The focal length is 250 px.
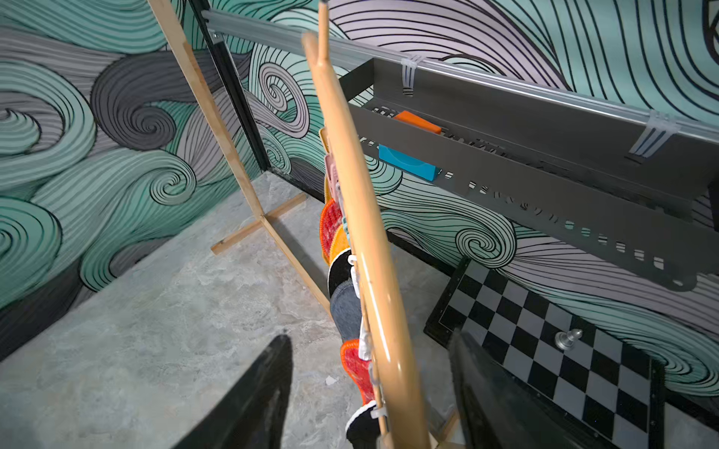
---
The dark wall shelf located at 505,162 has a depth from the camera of 22.1 centimeters.
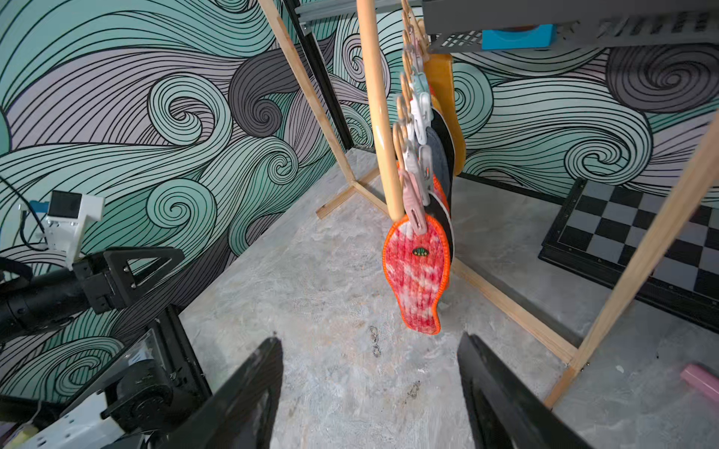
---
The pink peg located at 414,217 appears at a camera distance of 24.1 centimeters.
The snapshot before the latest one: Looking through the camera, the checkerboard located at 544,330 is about 46.9 centimeters away.
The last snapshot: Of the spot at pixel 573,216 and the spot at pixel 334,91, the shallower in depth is the spot at pixel 573,216.
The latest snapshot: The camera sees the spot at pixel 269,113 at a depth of 74.4 centimeters.
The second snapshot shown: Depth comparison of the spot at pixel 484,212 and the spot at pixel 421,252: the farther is the spot at pixel 484,212.
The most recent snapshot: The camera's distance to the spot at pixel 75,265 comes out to 30.4 centimeters.
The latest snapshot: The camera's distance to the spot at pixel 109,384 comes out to 41.4 centimeters.
